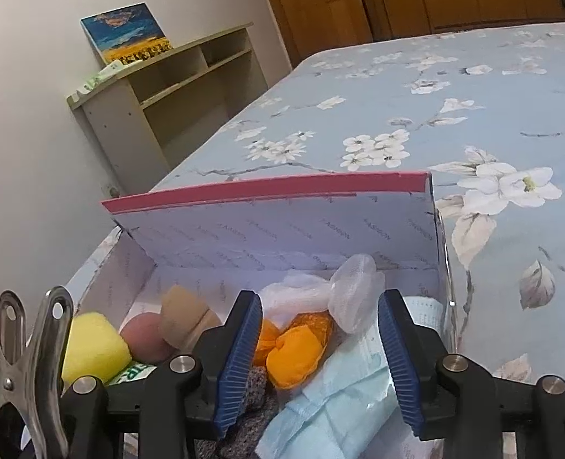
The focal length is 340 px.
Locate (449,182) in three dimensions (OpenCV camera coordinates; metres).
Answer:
(0.147, -0.041, 0.273)

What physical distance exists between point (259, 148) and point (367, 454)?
0.453m

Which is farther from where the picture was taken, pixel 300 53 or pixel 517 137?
pixel 300 53

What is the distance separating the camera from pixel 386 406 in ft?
0.435

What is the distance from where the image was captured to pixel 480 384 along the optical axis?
0.064 metres

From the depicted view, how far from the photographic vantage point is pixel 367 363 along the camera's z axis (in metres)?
0.154

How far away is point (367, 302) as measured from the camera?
0.172 m

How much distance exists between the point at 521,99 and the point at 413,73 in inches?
10.66

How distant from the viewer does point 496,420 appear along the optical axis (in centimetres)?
5.3

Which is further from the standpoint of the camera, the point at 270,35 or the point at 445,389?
the point at 270,35

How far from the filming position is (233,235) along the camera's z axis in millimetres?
256

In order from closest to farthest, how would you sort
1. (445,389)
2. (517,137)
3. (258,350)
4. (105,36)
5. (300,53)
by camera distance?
(445,389) → (258,350) → (517,137) → (105,36) → (300,53)

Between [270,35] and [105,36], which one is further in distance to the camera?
[270,35]

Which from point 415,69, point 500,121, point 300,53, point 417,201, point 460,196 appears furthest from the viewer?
point 300,53

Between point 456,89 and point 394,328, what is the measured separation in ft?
1.724

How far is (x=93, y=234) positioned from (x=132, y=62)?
34.18 inches

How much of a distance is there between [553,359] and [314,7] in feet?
11.239

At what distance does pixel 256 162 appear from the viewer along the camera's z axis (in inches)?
18.67

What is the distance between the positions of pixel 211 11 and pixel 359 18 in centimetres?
138.4

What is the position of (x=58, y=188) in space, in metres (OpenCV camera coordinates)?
(-0.982, -0.159, 1.245)

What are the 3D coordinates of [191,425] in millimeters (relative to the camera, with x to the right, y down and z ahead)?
(-22, 44, 66)

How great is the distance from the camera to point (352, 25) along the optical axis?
271.7cm

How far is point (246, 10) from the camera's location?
8.288ft
